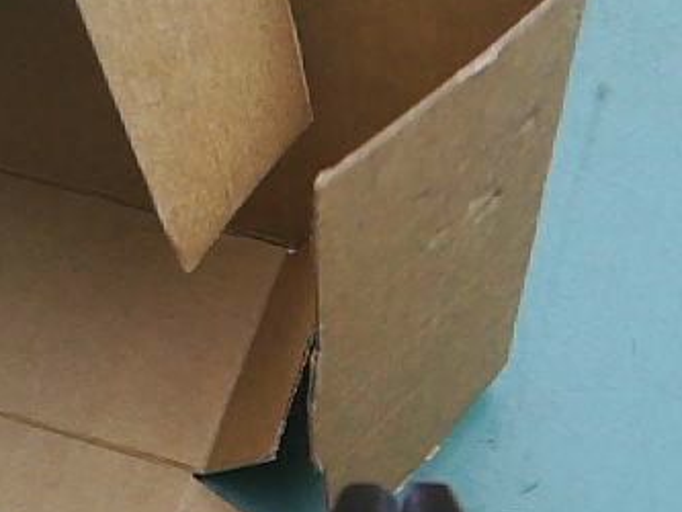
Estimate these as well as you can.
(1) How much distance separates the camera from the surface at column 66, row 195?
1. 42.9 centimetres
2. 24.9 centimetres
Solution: 1.
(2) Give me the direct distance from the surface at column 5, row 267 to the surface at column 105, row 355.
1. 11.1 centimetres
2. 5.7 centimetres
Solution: 2.
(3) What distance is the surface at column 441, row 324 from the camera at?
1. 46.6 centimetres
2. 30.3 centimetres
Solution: 2.
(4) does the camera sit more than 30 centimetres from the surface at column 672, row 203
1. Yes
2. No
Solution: 1.
